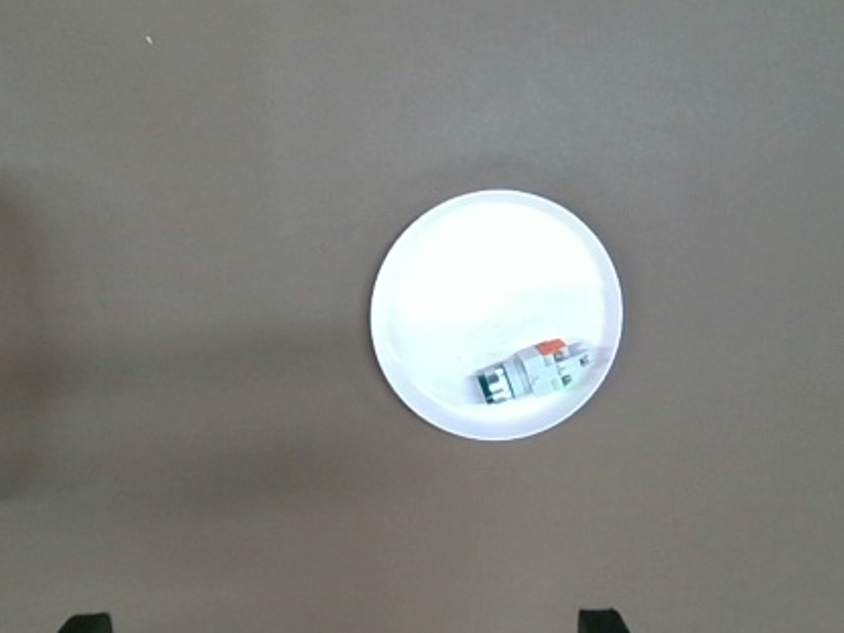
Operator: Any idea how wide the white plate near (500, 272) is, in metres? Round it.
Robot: 0.18 metres
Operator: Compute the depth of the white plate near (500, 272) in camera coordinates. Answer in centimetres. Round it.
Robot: 58 centimetres
